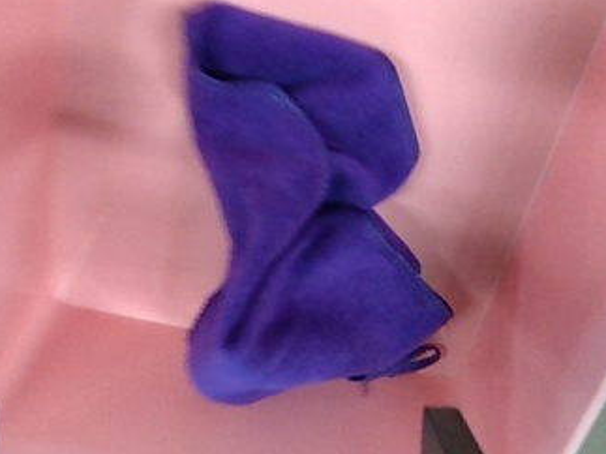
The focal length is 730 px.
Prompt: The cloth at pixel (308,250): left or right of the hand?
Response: right

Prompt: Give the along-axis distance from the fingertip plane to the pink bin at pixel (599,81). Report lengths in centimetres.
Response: 13.8 cm

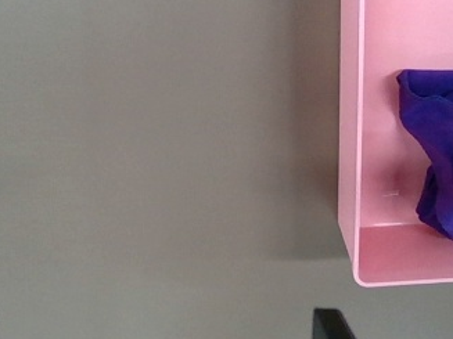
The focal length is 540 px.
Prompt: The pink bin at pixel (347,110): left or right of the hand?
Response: right

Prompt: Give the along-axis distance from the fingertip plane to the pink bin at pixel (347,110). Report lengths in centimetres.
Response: 35.8 cm

